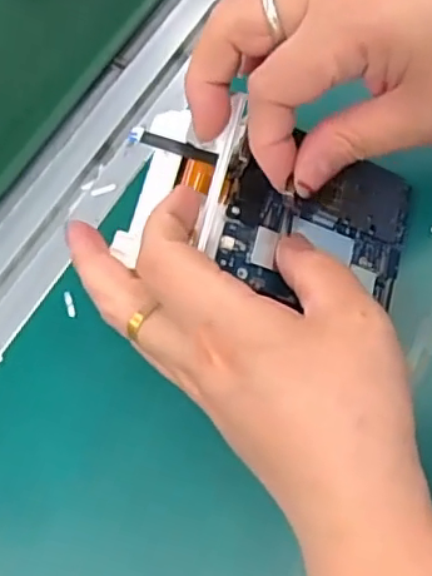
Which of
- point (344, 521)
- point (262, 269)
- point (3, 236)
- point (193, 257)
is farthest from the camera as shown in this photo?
point (3, 236)

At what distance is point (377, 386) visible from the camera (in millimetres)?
217

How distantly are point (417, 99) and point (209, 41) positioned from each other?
0.243 ft

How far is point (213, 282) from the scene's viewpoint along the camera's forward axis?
9.05 inches

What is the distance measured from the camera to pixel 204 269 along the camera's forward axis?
0.23 metres

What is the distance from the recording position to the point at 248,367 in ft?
0.72

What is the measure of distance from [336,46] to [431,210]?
0.12 m

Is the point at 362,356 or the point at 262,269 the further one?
the point at 262,269

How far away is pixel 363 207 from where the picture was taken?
0.956ft

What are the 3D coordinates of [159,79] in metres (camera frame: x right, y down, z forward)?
(-0.029, -0.107, 0.359)

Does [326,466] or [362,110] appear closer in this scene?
[326,466]

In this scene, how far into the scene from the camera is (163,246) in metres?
0.24

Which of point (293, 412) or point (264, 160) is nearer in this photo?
point (293, 412)

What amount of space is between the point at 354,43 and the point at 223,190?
8.6cm

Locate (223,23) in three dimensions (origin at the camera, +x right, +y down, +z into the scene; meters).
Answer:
(0.003, -0.091, 0.236)

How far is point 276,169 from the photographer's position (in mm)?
255

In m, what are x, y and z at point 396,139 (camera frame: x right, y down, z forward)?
(0.063, -0.052, 0.238)

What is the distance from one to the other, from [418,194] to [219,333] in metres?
0.14

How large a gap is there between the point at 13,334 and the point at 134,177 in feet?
0.29

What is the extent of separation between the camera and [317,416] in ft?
0.70

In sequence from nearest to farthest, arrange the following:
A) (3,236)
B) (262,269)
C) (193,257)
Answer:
1. (193,257)
2. (262,269)
3. (3,236)

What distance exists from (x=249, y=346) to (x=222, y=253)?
0.06 metres

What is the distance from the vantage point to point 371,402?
215 mm
